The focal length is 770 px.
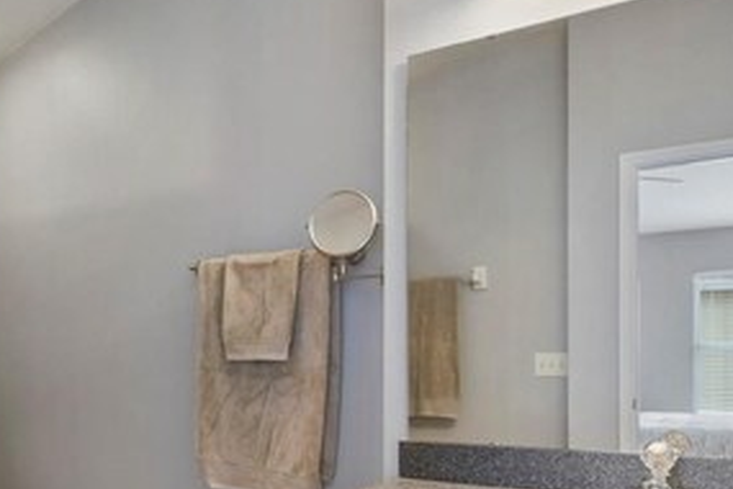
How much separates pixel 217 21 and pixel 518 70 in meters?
1.19

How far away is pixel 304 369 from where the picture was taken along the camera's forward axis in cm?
253

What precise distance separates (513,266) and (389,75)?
68 centimetres

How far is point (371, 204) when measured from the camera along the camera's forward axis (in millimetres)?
2459

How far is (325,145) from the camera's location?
266cm

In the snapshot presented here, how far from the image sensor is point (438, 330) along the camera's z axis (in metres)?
2.27

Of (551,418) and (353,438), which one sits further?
(353,438)

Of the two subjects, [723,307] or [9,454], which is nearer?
[723,307]

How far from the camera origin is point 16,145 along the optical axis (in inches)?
133

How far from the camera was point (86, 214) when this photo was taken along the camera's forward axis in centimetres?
313

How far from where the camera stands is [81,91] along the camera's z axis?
3204 mm

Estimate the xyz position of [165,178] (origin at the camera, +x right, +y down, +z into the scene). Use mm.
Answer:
(-784, -252, 2957)

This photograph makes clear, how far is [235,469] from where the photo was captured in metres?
2.57

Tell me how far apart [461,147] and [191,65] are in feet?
3.87

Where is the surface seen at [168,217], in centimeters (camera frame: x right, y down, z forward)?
(-77, -10, 293)

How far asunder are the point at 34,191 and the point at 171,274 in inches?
35.3

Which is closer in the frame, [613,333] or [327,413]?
[613,333]

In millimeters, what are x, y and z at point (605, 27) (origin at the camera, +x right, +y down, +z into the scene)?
(569, -528, 2194)

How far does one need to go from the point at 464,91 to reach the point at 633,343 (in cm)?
82

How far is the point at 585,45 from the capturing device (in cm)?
221

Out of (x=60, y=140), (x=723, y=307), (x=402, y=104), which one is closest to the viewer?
(x=723, y=307)

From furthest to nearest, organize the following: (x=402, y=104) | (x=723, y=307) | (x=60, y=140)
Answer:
(x=60, y=140) → (x=402, y=104) → (x=723, y=307)

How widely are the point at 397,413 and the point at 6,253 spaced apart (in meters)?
2.10
